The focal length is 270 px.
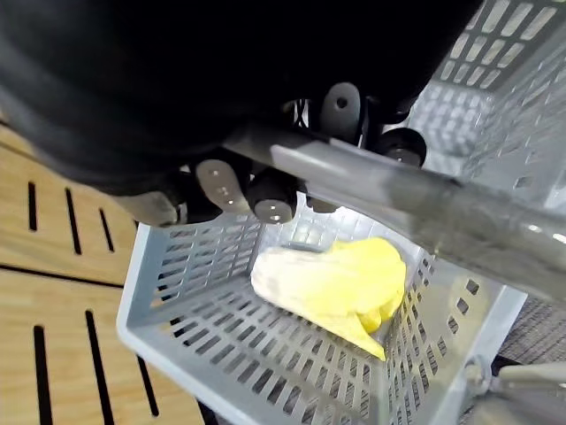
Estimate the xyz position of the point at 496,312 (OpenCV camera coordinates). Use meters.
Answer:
(0.101, 0.041, 0.121)

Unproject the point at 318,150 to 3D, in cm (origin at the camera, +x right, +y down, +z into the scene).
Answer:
(1.1, -1.9, 6.9)

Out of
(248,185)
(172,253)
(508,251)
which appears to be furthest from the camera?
(172,253)

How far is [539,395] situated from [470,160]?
0.740ft

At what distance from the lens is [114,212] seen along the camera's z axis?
0.922 metres

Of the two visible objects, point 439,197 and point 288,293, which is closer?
point 439,197

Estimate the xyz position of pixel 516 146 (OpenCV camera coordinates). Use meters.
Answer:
(0.153, -0.049, 0.168)

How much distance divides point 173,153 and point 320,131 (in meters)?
0.043

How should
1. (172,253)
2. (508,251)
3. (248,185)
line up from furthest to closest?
(172,253) → (248,185) → (508,251)

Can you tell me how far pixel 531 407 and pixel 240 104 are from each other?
14.9 centimetres

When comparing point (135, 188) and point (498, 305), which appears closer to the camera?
point (135, 188)

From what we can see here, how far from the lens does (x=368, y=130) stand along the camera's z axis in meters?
0.083

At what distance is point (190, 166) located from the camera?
0.085 m

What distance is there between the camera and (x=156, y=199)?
8.7cm

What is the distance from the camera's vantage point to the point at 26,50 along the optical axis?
4.1 cm

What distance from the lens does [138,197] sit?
0.085 metres

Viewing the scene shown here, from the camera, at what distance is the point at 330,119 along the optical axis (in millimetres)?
76

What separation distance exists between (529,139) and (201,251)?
28.0 centimetres

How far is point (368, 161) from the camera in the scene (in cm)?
6.7

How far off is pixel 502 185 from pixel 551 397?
0.376 feet

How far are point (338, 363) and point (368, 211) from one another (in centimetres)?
25.4

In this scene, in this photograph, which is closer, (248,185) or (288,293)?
(248,185)

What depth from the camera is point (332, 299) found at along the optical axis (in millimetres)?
307
